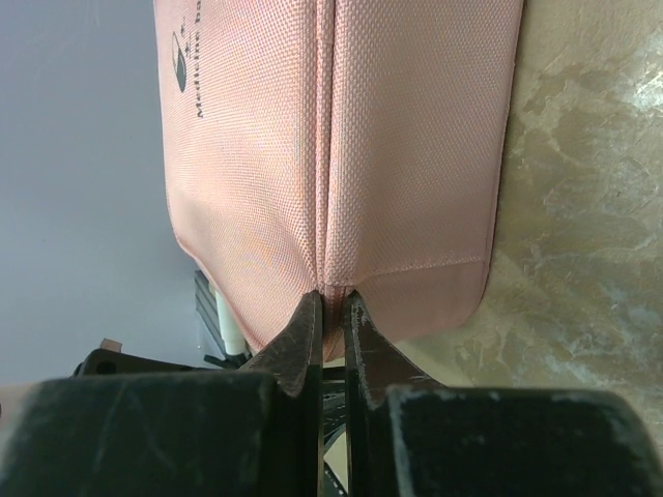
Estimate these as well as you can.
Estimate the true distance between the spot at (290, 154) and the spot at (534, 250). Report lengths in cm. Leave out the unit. 10.5
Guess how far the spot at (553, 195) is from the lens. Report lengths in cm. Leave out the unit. 15.5
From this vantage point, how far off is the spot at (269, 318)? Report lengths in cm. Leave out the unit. 18.0
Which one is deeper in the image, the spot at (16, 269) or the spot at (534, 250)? spot at (16, 269)
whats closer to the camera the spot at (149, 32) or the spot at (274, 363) spot at (274, 363)
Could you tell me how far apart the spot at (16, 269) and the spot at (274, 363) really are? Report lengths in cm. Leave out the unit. 65.7
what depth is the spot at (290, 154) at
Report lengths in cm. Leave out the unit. 13.3
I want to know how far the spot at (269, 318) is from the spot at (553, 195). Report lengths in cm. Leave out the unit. 12.6
